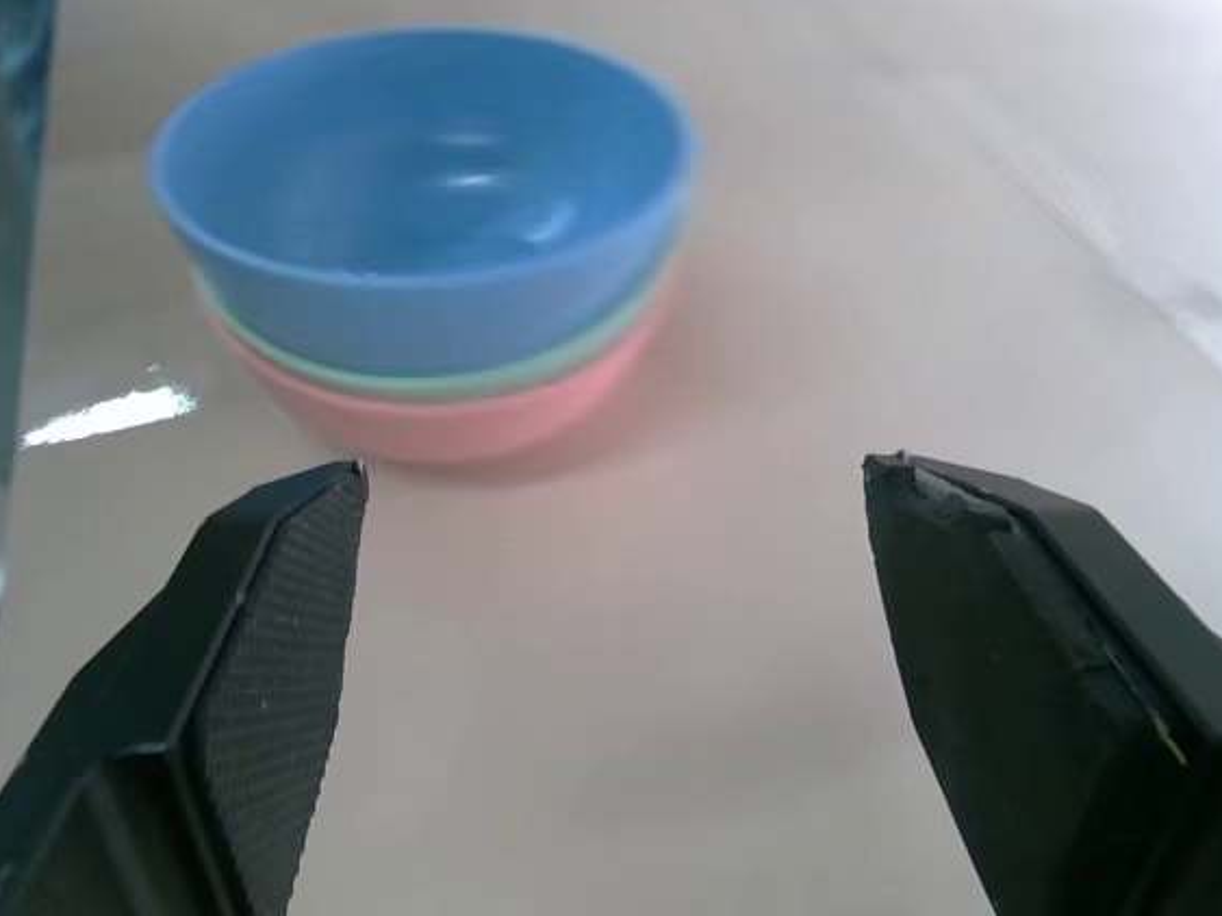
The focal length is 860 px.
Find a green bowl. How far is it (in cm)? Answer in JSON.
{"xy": [558, 361], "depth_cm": 21.5}
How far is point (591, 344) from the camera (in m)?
0.219
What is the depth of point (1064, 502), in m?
0.076
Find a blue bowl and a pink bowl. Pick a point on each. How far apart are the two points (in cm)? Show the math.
Blue bowl: pixel (515, 222), depth ≈ 28.6 cm
Pink bowl: pixel (487, 428), depth ≈ 22.2 cm
Offset in the image plane ≈ 6.6 cm
Depth offset = 28.6 − 22.2 = 6.4 cm
Total distance = √(offset in the image plane² + depth offset²) = √(6.6² + 6.4²) = 9.2 cm
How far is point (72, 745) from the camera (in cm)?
5.7
